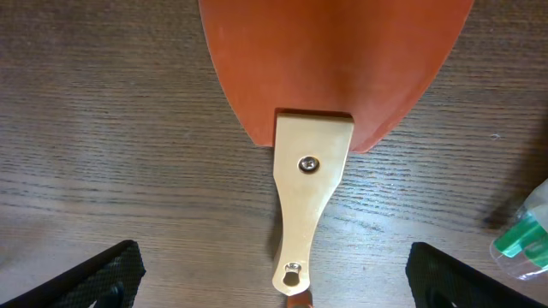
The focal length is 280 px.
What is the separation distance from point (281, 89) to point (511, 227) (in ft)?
0.496

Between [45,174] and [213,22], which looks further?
[45,174]

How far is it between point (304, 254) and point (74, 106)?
0.150 metres

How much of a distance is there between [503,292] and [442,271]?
0.016 meters

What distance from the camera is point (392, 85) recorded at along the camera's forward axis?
11.3cm

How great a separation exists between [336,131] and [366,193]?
5.6 cm

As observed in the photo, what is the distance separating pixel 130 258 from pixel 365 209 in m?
0.126

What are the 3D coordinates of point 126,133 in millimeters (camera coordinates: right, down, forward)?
(-78, -11, 148)

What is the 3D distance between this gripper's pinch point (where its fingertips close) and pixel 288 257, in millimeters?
78

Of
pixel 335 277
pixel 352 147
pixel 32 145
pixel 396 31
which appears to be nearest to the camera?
pixel 396 31

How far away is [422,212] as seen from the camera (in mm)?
163

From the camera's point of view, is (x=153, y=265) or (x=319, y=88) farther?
(x=153, y=265)

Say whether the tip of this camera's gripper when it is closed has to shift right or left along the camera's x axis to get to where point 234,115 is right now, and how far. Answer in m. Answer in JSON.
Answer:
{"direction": "left", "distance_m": 0.018}

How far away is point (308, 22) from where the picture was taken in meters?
0.104

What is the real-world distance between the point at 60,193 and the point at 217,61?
14.2 centimetres

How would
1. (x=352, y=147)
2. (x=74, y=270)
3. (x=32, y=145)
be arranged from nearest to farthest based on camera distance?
1. (x=74, y=270)
2. (x=352, y=147)
3. (x=32, y=145)

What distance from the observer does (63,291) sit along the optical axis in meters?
0.062

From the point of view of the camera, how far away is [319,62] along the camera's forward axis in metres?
0.111

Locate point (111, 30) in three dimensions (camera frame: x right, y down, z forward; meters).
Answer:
(-0.071, -0.055, 0.123)

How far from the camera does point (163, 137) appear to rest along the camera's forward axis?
0.488 ft

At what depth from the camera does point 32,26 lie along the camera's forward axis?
12.4cm

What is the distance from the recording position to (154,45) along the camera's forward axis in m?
0.125

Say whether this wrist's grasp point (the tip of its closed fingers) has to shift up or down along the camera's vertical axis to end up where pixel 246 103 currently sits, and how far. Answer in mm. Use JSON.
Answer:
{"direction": "up", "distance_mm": 57}

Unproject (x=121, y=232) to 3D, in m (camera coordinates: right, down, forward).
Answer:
(-0.102, 0.054, 0.188)

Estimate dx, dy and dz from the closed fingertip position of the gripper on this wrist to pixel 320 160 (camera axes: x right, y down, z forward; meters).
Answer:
(0.023, -0.031, 0.036)

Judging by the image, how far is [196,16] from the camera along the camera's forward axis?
11.8 centimetres

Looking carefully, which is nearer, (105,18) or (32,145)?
(105,18)
